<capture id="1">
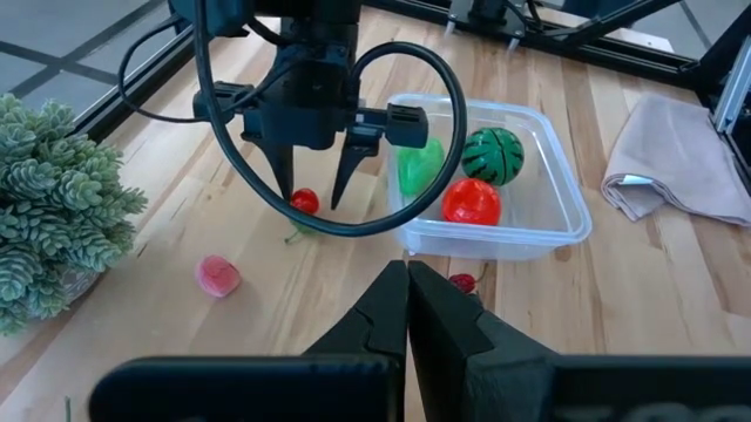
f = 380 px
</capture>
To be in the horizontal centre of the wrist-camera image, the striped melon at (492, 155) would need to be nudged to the left.
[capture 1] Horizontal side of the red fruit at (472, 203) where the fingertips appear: left
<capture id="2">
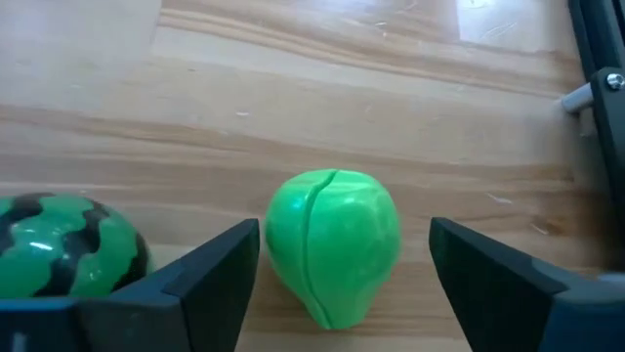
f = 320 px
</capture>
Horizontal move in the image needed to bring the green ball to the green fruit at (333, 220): right.
